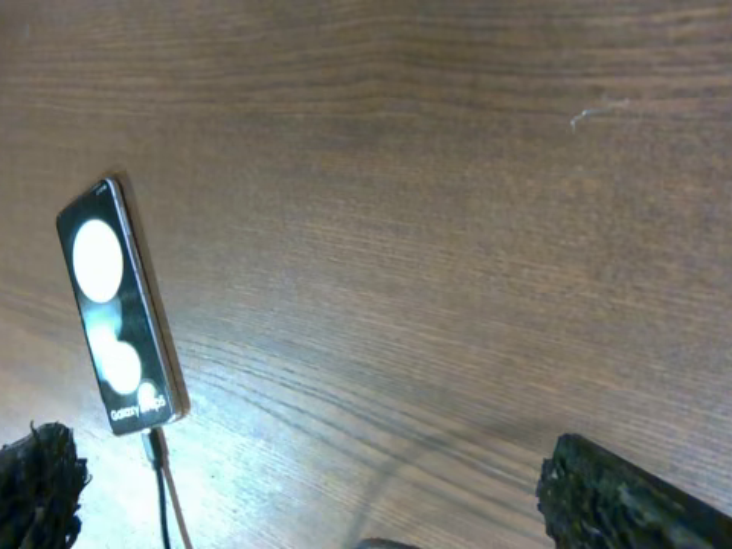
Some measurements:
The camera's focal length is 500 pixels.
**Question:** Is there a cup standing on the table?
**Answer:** No, there is no cup in view.

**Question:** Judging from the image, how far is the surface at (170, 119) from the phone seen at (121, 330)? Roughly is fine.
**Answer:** 139 mm

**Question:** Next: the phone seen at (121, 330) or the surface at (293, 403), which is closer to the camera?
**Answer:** the surface at (293, 403)

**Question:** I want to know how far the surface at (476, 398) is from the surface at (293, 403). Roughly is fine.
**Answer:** 97 mm

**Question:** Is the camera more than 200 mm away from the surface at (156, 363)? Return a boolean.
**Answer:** true

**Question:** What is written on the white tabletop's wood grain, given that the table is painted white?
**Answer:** The table is brown, with no visible writing.

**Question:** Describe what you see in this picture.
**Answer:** A phone with a lit screen showing pale circles lies on a brown wood-grain surface, with a cable running from its lower end. Dark, rough-textured gripper tips show at the lower left and lower right, and a small part of another dark object shows at the bottom edge. The rest of the surface is mostly bare, apart from a small pale mark near the upper right.

